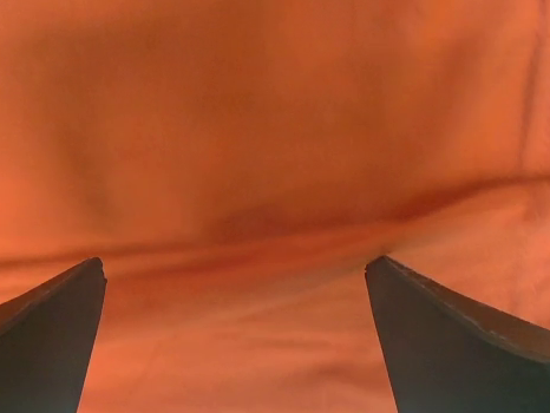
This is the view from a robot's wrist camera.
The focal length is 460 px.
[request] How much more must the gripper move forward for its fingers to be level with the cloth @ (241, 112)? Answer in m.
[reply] Approx. 0.031 metres.
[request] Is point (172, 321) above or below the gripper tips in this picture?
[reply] In the picture, point (172, 321) is below the gripper tips.
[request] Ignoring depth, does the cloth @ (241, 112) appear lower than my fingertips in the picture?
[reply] No.
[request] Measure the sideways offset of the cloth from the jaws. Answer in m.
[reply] Maybe 0.002 metres to the right.
